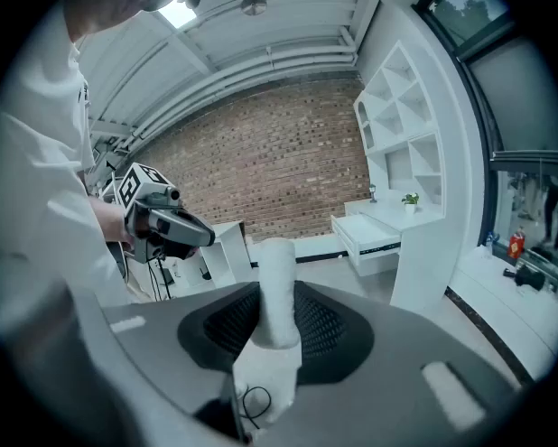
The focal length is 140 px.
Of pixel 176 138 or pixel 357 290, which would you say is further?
pixel 176 138

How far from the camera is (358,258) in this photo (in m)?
0.66

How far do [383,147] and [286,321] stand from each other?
1558mm

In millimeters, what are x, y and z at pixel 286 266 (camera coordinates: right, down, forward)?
(7, 37, 114)

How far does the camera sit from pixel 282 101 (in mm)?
1385

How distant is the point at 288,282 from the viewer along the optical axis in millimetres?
109

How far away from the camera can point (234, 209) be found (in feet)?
6.14

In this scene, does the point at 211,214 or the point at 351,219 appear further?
the point at 211,214

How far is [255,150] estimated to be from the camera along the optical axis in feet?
5.29

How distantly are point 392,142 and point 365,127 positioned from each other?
0.35 metres

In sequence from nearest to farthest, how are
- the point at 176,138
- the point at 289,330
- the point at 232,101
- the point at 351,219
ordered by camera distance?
the point at 289,330, the point at 351,219, the point at 232,101, the point at 176,138

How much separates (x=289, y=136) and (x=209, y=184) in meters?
1.30

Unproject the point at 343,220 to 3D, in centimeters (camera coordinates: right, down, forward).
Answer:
(58.5, -2.2, 116.6)

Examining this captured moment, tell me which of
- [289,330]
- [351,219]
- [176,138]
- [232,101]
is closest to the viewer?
[289,330]

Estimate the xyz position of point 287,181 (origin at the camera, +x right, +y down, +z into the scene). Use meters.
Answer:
(0.109, -0.527, 1.674)

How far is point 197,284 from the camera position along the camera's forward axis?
1.76 m

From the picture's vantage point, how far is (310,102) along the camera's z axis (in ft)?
4.42

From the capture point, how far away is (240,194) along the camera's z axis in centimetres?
180.2

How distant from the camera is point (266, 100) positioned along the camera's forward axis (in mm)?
1402

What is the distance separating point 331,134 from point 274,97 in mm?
897

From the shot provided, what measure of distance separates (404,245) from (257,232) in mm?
1652

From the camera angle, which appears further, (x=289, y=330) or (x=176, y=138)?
(x=176, y=138)

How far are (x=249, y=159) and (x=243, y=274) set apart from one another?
1.49 m
